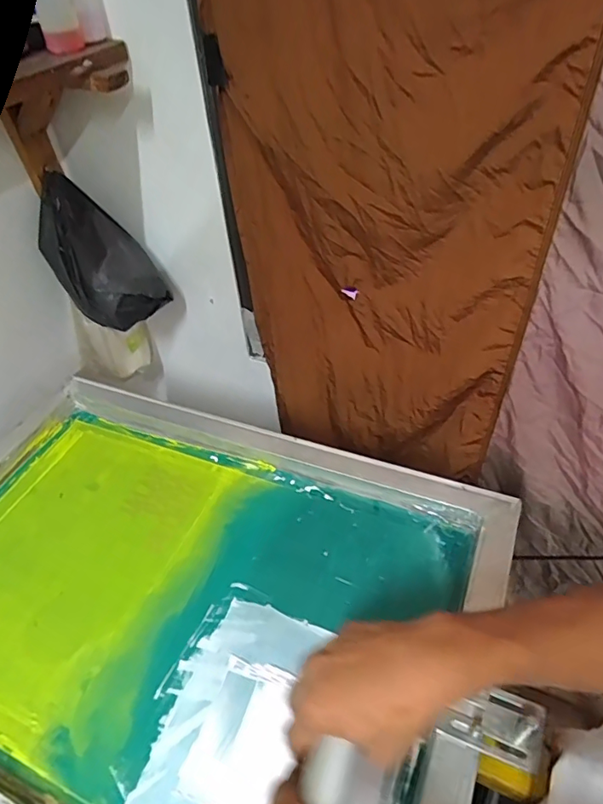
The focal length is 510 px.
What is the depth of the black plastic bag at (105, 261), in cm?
81.7
